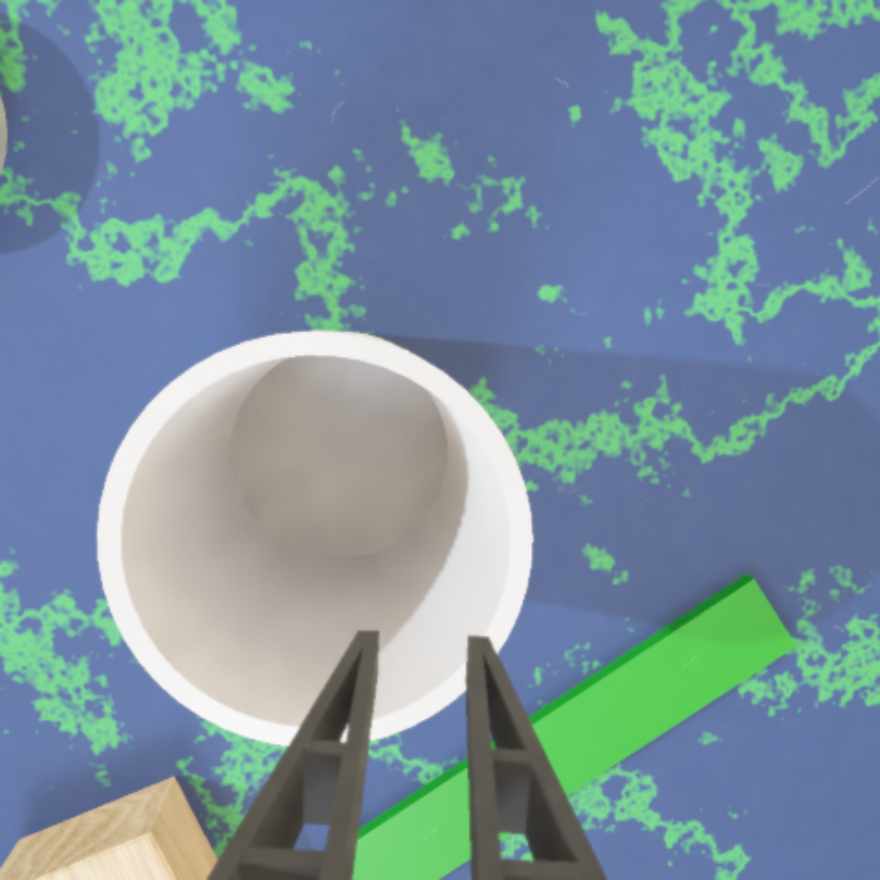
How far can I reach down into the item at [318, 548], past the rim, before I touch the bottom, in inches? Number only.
3.2
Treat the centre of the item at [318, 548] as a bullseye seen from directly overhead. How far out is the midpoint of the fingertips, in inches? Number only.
0.7
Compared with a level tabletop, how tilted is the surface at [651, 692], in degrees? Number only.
0
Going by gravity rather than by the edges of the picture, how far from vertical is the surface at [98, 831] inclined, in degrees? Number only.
0
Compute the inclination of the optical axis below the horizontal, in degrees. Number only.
79
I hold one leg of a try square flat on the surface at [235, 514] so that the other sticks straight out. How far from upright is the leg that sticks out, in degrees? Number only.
87
